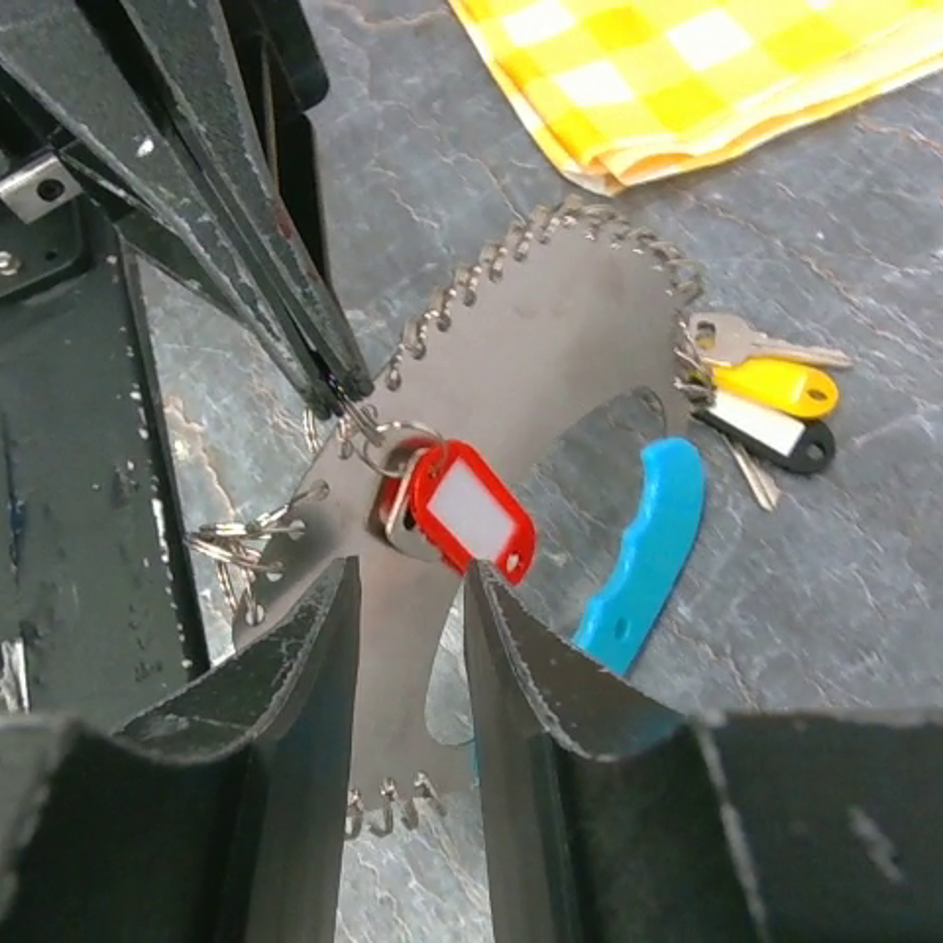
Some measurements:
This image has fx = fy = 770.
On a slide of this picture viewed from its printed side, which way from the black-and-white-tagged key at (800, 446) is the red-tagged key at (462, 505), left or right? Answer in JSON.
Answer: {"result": "left"}
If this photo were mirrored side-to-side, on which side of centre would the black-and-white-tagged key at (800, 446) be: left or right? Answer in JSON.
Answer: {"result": "left"}
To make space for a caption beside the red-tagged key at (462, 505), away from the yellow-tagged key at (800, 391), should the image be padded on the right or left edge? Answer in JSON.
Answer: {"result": "left"}
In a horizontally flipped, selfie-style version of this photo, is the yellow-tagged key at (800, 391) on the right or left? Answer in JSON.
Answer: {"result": "left"}
